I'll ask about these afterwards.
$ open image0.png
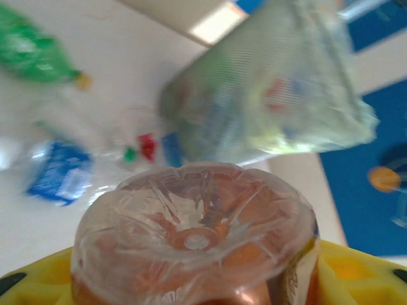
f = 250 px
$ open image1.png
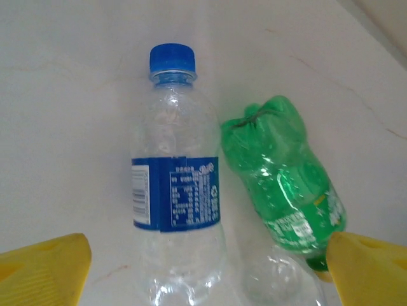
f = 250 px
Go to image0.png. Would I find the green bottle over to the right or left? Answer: left
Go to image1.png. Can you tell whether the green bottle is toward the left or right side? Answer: right
